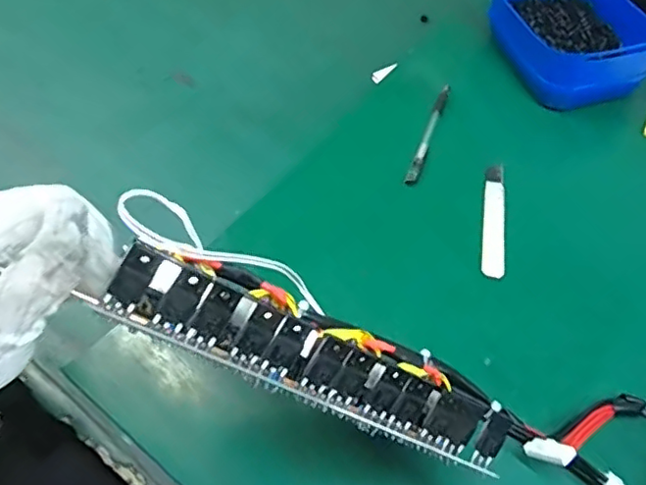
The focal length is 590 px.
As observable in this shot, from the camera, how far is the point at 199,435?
49.5 centimetres

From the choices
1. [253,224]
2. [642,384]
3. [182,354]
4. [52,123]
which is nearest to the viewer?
[642,384]

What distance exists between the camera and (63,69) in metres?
0.801

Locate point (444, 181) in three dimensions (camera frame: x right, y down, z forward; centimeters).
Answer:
(12.9, -6.4, 60.2)

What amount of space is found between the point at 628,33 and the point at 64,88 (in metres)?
0.717

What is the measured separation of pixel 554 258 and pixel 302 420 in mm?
274

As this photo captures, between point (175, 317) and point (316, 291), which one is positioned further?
point (316, 291)

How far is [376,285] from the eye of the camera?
545mm

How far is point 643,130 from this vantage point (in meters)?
0.637

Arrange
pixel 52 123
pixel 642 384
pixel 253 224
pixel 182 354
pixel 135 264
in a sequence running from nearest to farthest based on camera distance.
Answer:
pixel 135 264
pixel 642 384
pixel 182 354
pixel 253 224
pixel 52 123

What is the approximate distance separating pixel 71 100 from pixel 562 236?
2.074 feet

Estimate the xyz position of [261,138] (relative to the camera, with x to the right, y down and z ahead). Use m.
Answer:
(-0.070, -0.122, 0.696)

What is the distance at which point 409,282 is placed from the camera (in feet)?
1.783

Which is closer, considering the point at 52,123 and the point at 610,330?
the point at 610,330

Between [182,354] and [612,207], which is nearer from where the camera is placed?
[182,354]

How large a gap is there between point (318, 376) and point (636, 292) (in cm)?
36.4

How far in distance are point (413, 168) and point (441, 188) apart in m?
0.038

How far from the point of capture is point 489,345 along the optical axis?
1.640 feet

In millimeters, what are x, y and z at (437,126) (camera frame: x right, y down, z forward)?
(130, -130, 642)

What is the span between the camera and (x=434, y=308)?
1.727 ft

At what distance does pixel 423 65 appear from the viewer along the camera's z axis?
0.708 meters

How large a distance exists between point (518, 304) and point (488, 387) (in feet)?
0.276

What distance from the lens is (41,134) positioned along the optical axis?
0.788 meters
